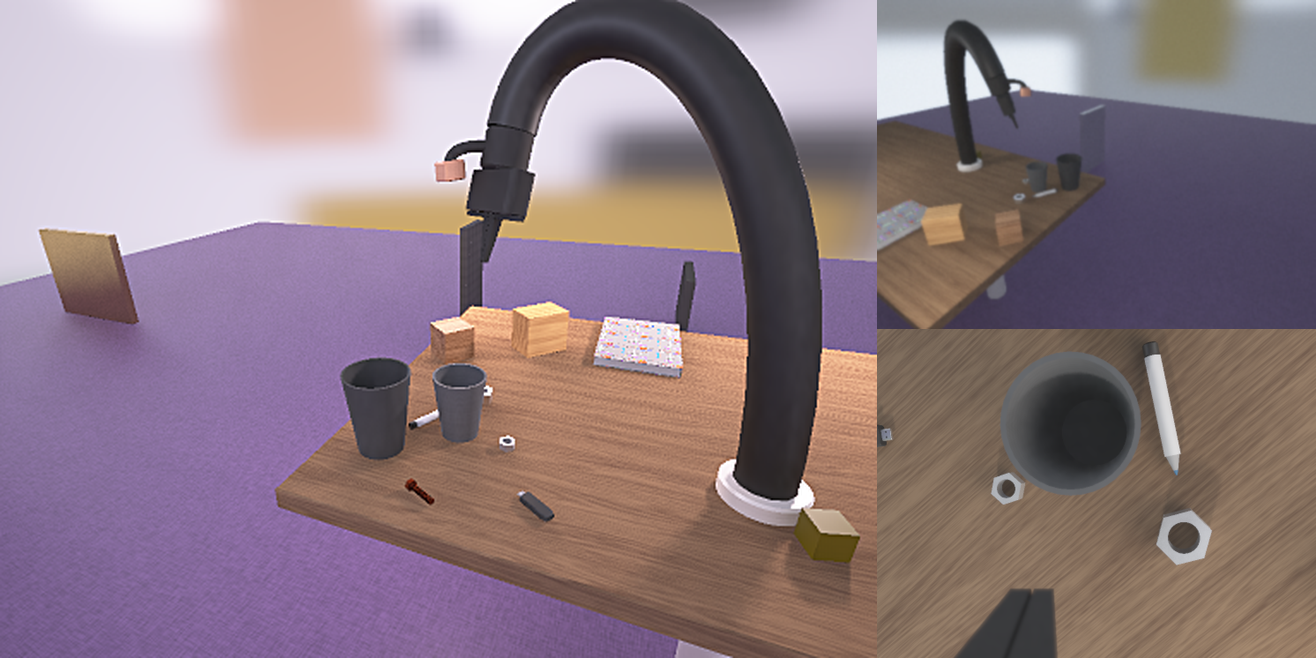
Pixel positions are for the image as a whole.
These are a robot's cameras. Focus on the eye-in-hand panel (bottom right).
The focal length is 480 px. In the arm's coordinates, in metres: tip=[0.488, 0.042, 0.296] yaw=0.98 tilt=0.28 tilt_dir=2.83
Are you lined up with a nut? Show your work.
Nut: pixel (1193, 550)
Where the gripper would land: (1124, 501)
Offset right in the image ≈ 0.046 m
Offset up in the image ≈ -0.031 m
Image right, in the arm's axes = (cos(yaw), sin(yaw)) = (cos(0.98), sin(0.98)) = (0.557, 0.830)
Image up, in the arm's axes = (-sin(yaw), cos(yaw)) = (-0.830, 0.557)
Move = offset right * image right + offset up * image up = 0.046 * (0.557, 0.830) + (-0.031) * (-0.830, 0.557) = (0.051, 0.021) m
New position = tip + move = (0.488, 0.042) + (0.051, 0.021) = (0.539, 0.063) m
Length of the move = sqrt(0.051^2 + 0.021^2) = 0.055 m
Lined up (within 0.02 m)? 0.055 >= 0.02, so no
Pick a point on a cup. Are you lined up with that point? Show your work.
Cup: pixel (1070, 424)
Where the gripper would land: (1124, 501)
Offset right in the image ≈ -0.036 m
Offset up in the image ≈ 0.053 m
Image right, in the arm's axes = (cos(yaw), sin(yaw)) = (cos(0.98), sin(0.98)) = (0.557, 0.830)
Image up, in the arm's axes = (-sin(yaw), cos(yaw)) = (-0.830, 0.557)
Move = offset right * image right + offset up * image up = -0.036 * (0.557, 0.830) + 0.053 * (-0.830, 0.557) = (-0.064, 0.000) m
New position = tip + move = (0.488, 0.042) + (-0.064, 0.000) = (0.424, 0.042) m
Length of the move = sqrt((-0.064)^2 + 0.000^2) = 0.064 m
Lined up (within 0.02 m)? 0.064 >= 0.02, so no
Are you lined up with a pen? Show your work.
Pen: pixel (1161, 403)
Where the gripper would land: (1124, 501)
Offset right in the image ≈ 0.025 m
Offset up in the image ≈ 0.065 m
Image right, in the arm's axes = (cos(yaw), sin(yaw)) = (cos(0.98), sin(0.98)) = (0.557, 0.830)
Image up, in the arm's axes = (-sin(yaw), cos(yaw)) = (-0.830, 0.557)
Move = offset right * image right + offset up * image up = 0.025 * (0.557, 0.830) + 0.065 * (-0.830, 0.557) = (-0.040, 0.057) m
New position = tip + move = (0.488, 0.042) + (-0.040, 0.057) = (0.448, 0.099) m
Length of the move = sqrt((-0.040)^2 + 0.057^2) = 0.070 m
Lined up (within 0.02 m)? 0.070 >= 0.02, so no
